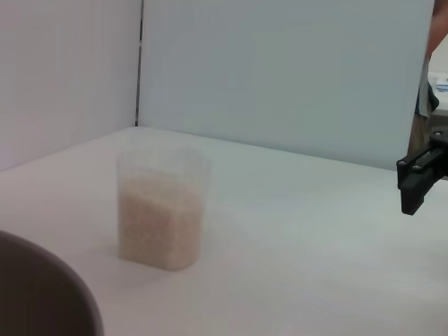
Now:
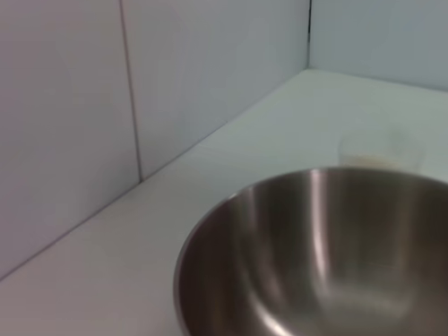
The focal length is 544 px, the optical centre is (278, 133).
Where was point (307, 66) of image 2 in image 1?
[135, 125]
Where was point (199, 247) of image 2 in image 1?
out of view
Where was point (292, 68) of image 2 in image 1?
[114, 122]
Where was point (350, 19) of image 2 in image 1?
[179, 75]
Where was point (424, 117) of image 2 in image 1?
[245, 168]
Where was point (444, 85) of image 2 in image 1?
[271, 143]
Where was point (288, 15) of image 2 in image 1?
[109, 63]
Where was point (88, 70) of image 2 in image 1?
out of view
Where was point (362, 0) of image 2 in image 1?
[190, 56]
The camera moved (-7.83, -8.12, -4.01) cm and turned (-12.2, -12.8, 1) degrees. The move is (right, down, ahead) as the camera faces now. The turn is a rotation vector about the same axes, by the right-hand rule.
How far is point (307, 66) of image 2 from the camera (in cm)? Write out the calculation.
Match in image 1: (135, 125)
Lens distortion: small
With the camera's turn undone = (135, 125) rotated by (12.2, 12.8, -1) degrees = (257, 10)
Shift in y = 10 - 66 = -56 px
Pixels from centre = 10 - 133 = -123 px
Depth = (focal length * move down - pixels from centre * move ahead) / shift = (544 * (-8.12) - (-123) * (-4.01)) / (-56) = (-4417.28 - 493.23) / (-56) = -4910.51 / (-56) = 87.7 cm
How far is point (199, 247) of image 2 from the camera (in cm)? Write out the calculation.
Match in image 1: out of view, so can't triangulate
Estimated depth ≈ 33.3 cm
